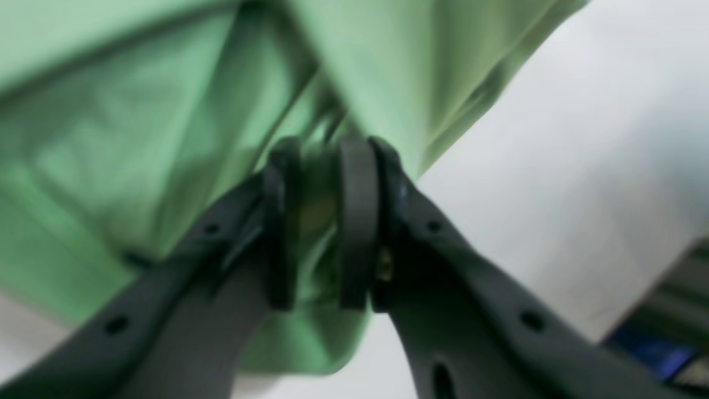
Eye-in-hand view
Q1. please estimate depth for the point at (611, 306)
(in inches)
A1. 7.9 inches.

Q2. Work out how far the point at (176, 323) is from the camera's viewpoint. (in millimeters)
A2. 63 millimeters.

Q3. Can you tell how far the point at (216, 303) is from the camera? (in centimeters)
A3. 7.6 centimeters.

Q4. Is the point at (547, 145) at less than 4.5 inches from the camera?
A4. No.

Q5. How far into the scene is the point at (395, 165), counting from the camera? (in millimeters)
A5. 95 millimeters.

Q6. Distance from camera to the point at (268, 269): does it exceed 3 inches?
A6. Yes.

